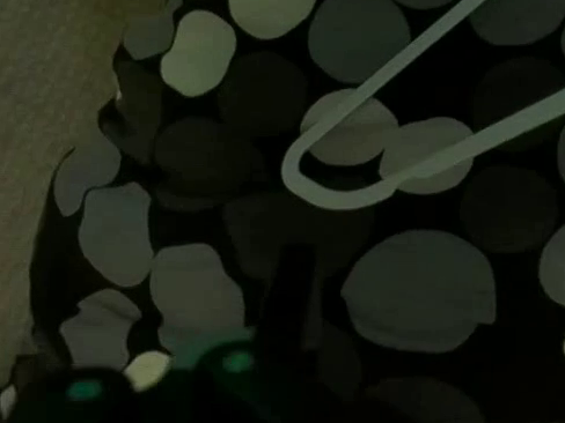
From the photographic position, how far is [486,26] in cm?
45.1

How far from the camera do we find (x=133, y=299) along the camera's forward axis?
58.1cm

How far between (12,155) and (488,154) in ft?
3.323

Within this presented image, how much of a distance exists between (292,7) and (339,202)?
11.3cm

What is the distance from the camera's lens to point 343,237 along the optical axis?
48.0cm

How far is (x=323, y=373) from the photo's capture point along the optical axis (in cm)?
49.6

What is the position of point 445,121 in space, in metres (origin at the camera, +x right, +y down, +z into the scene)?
(0.091, -0.050, 0.465)

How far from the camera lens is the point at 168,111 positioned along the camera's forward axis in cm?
52.8

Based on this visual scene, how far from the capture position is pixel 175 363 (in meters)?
0.539

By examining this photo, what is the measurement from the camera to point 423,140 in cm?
47.1

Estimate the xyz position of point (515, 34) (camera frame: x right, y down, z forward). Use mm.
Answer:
(127, -97, 448)

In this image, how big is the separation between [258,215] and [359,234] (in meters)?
0.060

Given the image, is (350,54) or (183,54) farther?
(183,54)

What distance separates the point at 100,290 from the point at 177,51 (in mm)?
183

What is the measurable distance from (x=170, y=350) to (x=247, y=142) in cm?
14.5

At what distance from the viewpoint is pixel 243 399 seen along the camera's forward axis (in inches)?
4.28

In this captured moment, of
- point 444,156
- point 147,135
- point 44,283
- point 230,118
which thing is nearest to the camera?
point 444,156

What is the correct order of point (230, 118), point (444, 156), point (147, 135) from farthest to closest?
1. point (147, 135)
2. point (230, 118)
3. point (444, 156)

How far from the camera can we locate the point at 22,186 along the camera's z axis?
1.333m

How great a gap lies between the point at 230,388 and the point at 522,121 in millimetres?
366

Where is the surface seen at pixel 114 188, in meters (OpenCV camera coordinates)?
(-0.112, -0.016, 0.594)

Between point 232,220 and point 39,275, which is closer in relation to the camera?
point 232,220

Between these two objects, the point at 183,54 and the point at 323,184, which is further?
the point at 183,54
